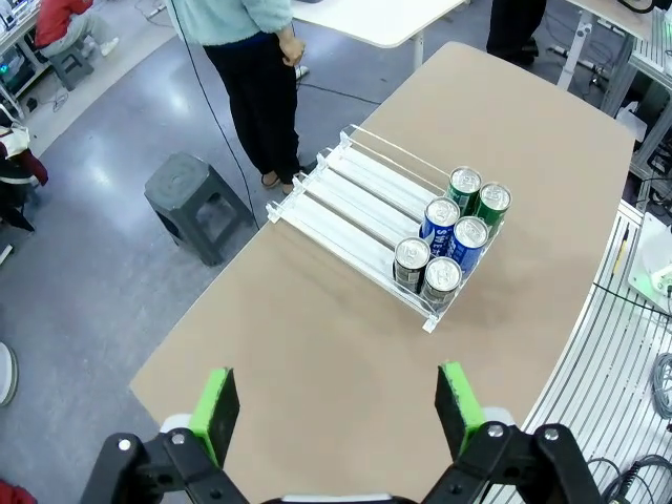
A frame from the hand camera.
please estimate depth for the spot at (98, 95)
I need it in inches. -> The spot at (98, 95) has a depth from the camera of 101.3 in.
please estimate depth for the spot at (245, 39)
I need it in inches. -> The estimated depth of the spot at (245, 39) from the camera is 38.8 in.
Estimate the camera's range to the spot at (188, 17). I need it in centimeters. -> From where the picture was taken, the spot at (188, 17) is about 89.8 cm away.
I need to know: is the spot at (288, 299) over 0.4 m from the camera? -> Yes.
